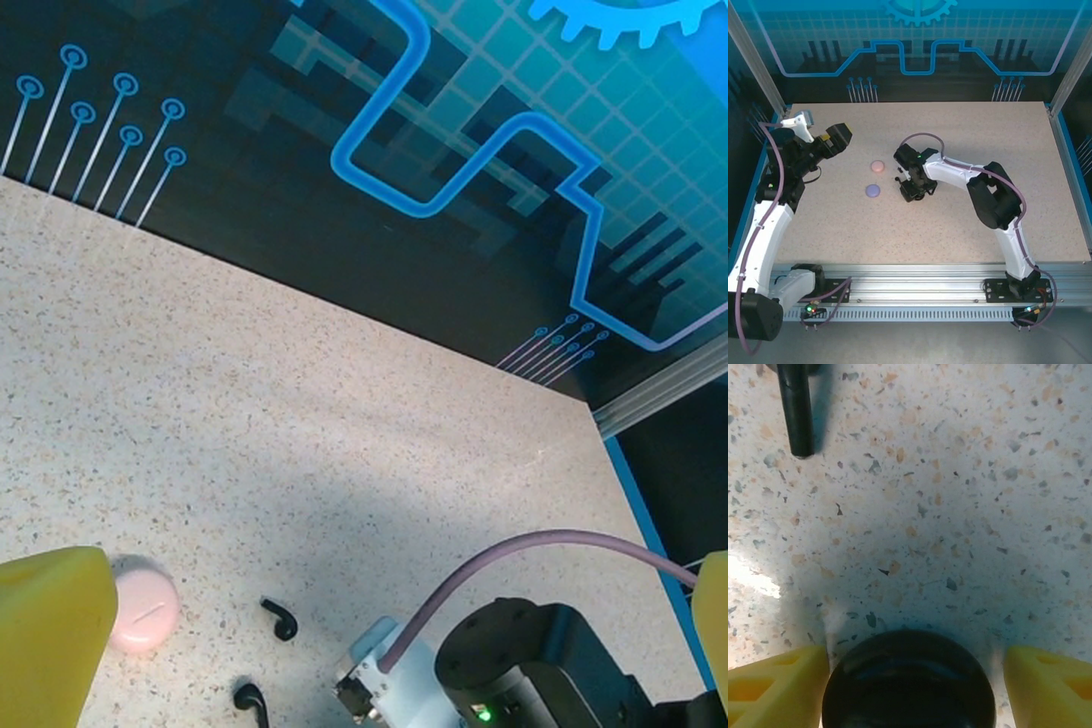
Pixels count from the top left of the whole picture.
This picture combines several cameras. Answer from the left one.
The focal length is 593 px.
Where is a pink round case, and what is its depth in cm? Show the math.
Location: (138, 606)
Endpoints: (142, 651), (151, 570)
Size in pixels = sqrt((151 - 142)^2 + (651 - 570)^2) = 81 px
Actual size: about 4.6 cm
Distance from the camera = focal length * actual size / size in pixels = 593 * 4.6 / 81 = 33.7 cm
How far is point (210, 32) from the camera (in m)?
0.429
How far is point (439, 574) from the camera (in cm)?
54.6
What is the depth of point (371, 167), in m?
0.544
